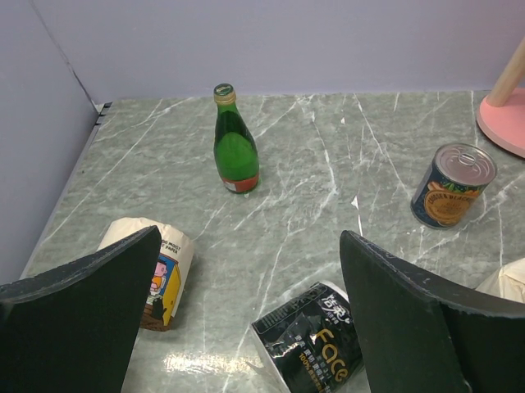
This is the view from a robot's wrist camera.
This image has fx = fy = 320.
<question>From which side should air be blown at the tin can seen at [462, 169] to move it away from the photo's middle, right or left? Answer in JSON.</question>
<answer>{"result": "left"}</answer>
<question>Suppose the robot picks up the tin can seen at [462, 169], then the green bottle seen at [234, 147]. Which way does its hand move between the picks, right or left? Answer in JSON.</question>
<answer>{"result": "left"}</answer>
